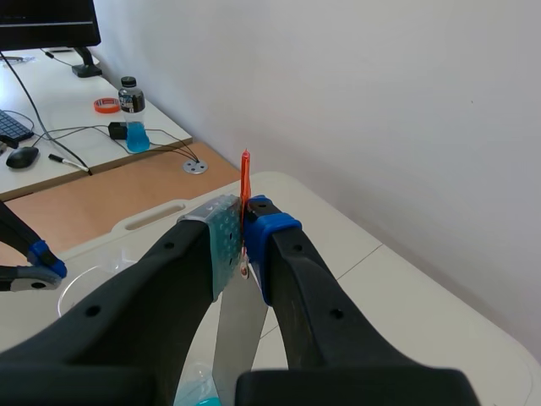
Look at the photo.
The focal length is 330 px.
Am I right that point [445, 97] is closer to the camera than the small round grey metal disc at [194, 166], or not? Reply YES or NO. YES.
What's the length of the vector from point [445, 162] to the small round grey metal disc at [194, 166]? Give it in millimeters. 722 millimeters.
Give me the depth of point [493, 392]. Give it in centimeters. 39.7 centimeters.
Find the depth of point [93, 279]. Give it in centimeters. 36.1 centimeters.
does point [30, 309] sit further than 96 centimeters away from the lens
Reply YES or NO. NO.
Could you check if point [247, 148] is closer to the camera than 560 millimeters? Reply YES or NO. NO.
